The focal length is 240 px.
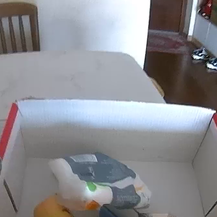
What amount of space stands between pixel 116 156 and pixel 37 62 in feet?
1.191

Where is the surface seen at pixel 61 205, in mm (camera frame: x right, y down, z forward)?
(-47, 102, 236)

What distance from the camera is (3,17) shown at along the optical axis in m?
1.064

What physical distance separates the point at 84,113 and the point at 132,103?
0.062 metres

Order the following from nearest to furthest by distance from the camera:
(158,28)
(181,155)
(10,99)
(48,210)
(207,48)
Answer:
(48,210) → (181,155) → (10,99) → (207,48) → (158,28)

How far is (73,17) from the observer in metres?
1.224

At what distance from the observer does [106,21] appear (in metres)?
1.272

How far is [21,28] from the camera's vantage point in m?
1.156

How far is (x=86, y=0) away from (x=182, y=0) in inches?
84.50

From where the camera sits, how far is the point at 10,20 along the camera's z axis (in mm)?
1117

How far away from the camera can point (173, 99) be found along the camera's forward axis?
1908 millimetres

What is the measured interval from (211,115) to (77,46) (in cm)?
111.2

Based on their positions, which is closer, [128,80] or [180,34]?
[128,80]

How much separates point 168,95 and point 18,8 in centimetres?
132.0

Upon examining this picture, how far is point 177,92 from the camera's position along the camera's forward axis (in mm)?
1999

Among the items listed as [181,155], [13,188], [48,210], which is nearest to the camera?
[48,210]

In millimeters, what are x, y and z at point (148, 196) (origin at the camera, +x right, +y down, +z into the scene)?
(51, 100, 270)

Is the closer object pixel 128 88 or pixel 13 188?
pixel 13 188

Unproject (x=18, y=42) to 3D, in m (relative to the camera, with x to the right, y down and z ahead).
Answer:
(-0.459, -0.366, 1.195)

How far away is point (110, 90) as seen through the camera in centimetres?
52.0

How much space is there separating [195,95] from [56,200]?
1.947 m

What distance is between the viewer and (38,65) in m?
0.587

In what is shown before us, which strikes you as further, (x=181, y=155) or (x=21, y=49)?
(x=21, y=49)
